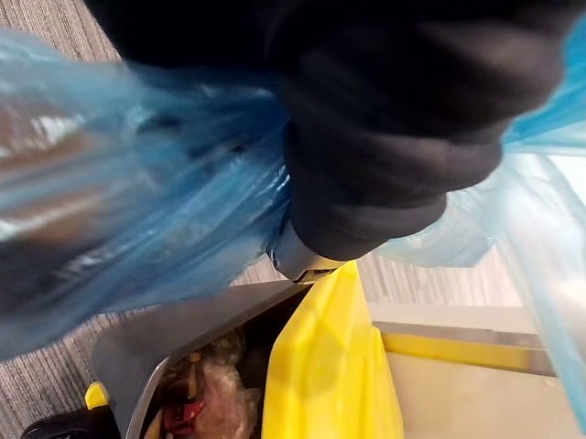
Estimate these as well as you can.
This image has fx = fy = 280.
point (110,189) depth (m): 0.101
point (541,387) z distance from camera (m): 0.289
point (469,355) or point (28,173) in front: point (28,173)
camera range to point (125,155) (m): 0.102
point (57,96) depth (m): 0.097
